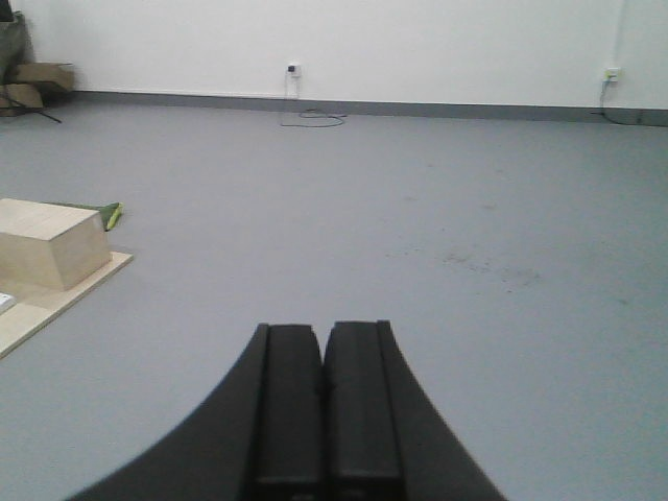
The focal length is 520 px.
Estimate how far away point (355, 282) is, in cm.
178.7
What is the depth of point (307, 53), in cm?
371.0
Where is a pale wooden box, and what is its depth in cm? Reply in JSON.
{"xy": [52, 244], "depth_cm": 172.1}
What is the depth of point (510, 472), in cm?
110.1
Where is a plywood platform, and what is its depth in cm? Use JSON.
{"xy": [40, 305], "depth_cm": 172.8}
